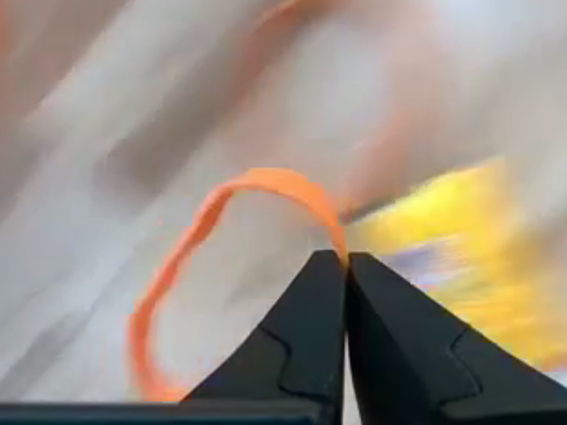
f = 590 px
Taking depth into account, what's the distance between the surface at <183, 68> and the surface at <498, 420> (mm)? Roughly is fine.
~145 mm

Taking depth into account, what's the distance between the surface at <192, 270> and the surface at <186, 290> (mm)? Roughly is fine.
~6 mm

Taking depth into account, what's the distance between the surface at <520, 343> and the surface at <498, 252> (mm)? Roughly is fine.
~26 mm

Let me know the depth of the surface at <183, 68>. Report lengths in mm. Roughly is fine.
~170 mm

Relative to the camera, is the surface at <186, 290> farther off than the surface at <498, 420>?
yes

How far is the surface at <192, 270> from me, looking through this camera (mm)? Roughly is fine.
~177 mm

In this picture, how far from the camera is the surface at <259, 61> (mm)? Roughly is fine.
~170 mm

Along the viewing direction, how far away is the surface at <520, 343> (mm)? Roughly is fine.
~166 mm

